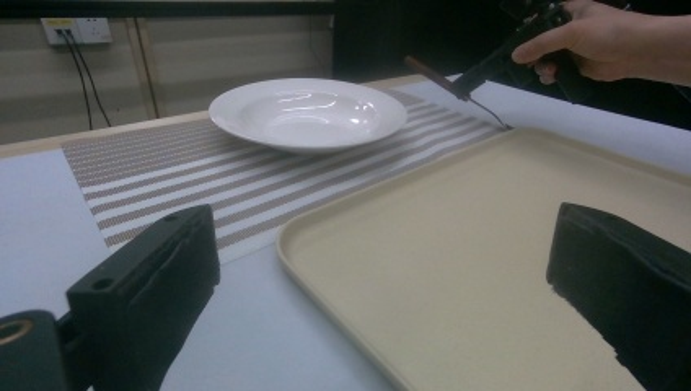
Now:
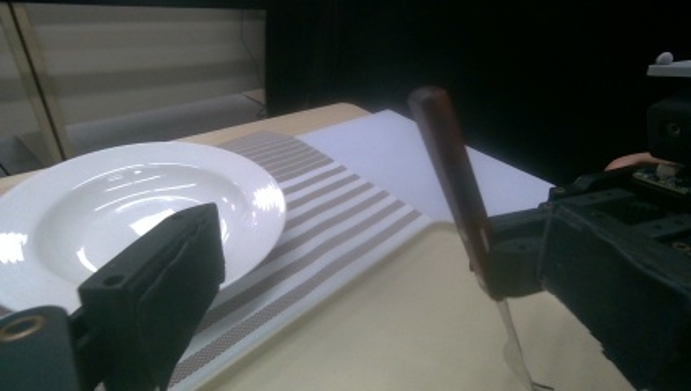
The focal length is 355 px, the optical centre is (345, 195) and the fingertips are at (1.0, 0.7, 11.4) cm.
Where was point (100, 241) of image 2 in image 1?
[278, 129]
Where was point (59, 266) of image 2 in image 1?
[258, 133]
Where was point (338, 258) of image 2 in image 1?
[444, 148]
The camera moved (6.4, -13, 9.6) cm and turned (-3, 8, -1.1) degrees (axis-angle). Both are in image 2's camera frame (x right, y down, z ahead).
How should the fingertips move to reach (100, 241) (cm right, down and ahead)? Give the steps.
Match in image 1: (278, 129)
Lens distortion: small
Without the rotation = (278, 129) rotated by (3, -8, 1.1) degrees = (225, 105)
Parallax in y = 105 − 241 = -136 px
Pixels from centre = 105 − 195 = -90 px
Depth = (focal length × move down − pixels from centre × move ahead) / parallax = (355 × (-13) − (-90) × 9.6) / (-136) = (-4615 − (-864)) / (-136) = -3751 / (-136) = 27.6 cm
Right of the camera ≈ -19.3 cm
Down from the camera ≈ 3.6 cm
Offset = (right, down, depth) − fingertips = (-19.3, 3.6, 27.6) − (1.0, 0.7, 11.4) = (-20.3, 2.9, 16.2) cm
Between the fingers? no
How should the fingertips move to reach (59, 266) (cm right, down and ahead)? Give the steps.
Match in image 1: (258, 133)
Lens distortion: small
Without the rotation = (258, 133) rotated by (3, -8, 1.1) degrees = (203, 108)
Parallax in y = 108 − 266 = -158 px
Pixels from centre = 108 − 195 = -87 px
Depth = (focal length × move down − pixels from centre × move ahead) / parallax = (355 × (-13) − (-87) × 9.6) / (-158) = (-4615 − (-835.2)) / (-158) = -3779.8 / (-158) = 23.9 cm
Right of the camera ≈ -19.5 cm
Down from the camera ≈ 4.8 cm
Offset = (right, down, depth) − fingertips = (-19.5, 4.8, 23.9) − (1.0, 0.7, 11.4) = (-20.5, 4.1, 12.5) cm
Between the fingers? no
